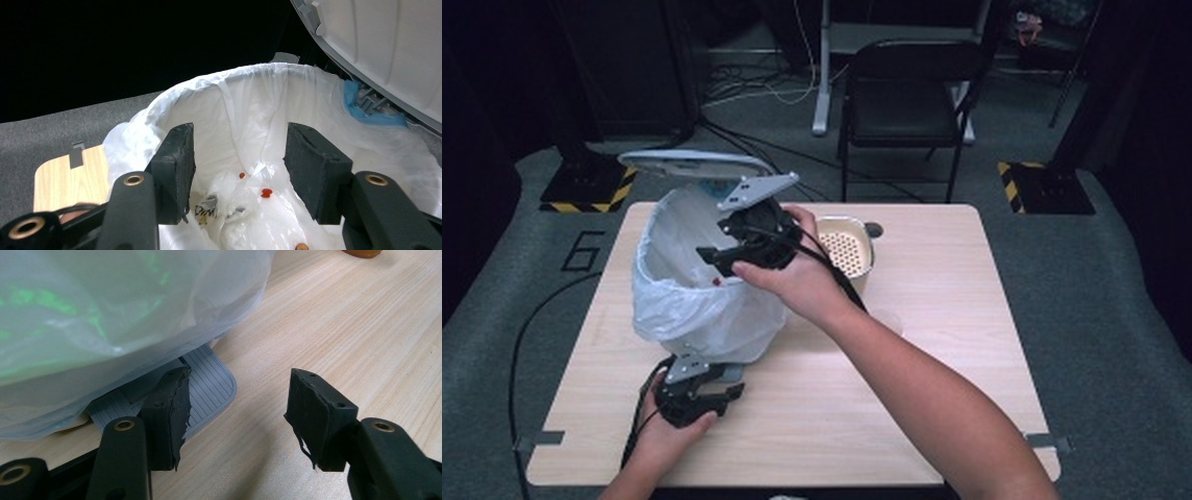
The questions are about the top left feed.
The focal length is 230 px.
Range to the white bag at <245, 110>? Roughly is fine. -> About 27 centimetres
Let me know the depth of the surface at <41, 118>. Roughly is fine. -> About 131 centimetres
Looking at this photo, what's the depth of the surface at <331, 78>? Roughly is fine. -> About 23 centimetres
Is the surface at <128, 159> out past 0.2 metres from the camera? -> No
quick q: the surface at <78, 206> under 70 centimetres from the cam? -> Yes
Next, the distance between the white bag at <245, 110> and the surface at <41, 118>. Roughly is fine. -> About 150 centimetres
